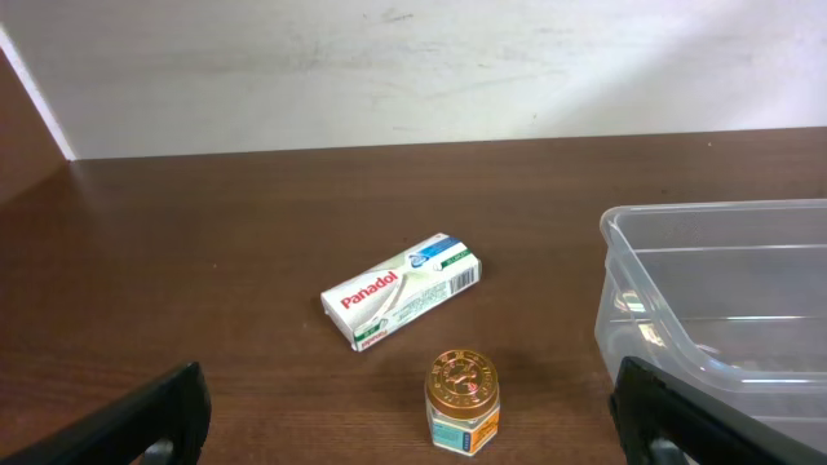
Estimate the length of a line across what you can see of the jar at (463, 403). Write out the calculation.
True span ≈ 3.8 cm
Edges: (427, 403), (499, 403)
Span in pixels = 499 - 427 = 72 px
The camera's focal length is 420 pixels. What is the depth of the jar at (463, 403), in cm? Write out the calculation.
Distance = focal length × true span / span in pixels = 420 × 3.8 / 72 = 22.2 cm
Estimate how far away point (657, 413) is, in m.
0.079
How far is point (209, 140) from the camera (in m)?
0.626
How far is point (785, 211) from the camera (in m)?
0.258
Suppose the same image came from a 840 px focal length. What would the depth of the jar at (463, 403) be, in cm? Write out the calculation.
Distance = focal length × true span / span in pixels = 840 × 3.8 / 72 = 44.3 cm
